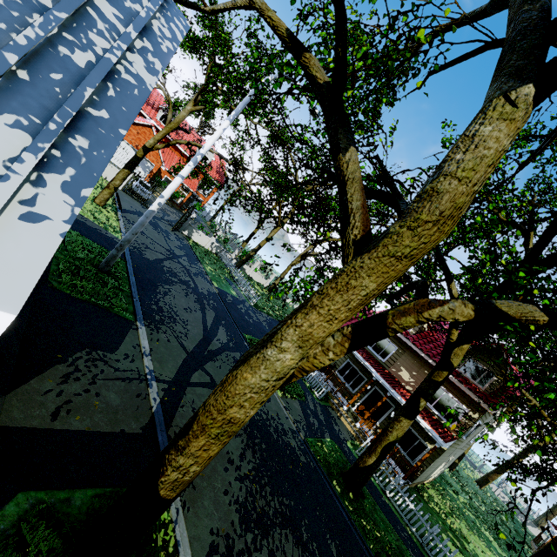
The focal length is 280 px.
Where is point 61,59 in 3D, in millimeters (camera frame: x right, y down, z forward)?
(-2059, -2075, 2641)

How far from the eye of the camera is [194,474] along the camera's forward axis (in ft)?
10.8

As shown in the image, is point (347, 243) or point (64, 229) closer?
point (64, 229)

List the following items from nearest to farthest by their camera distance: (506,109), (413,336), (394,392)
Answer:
(506,109)
(394,392)
(413,336)

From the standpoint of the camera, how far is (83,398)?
5793 millimetres

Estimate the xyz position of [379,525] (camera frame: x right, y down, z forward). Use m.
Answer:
(3.75, 9.21, 10.39)

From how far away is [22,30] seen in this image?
2420 mm

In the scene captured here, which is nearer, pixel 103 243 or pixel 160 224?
pixel 103 243

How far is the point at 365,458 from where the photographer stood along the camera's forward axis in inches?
436

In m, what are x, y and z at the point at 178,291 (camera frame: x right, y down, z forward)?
(-5.22, 0.66, 14.60)

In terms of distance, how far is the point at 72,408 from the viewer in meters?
5.44

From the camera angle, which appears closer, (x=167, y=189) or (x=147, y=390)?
(x=147, y=390)

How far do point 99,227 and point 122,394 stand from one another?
32.6 feet

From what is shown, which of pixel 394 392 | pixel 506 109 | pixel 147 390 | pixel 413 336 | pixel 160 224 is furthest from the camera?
pixel 160 224

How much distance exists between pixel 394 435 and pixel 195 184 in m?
36.1

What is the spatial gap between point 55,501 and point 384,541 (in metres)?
10.8

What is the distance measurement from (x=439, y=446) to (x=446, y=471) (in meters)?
19.6

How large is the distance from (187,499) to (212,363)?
549 cm

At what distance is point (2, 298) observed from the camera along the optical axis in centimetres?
200

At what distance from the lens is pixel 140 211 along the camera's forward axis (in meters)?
22.2

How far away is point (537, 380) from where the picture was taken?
6434mm

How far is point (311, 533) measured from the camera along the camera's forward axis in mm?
7613

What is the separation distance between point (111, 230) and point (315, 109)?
37.5 ft
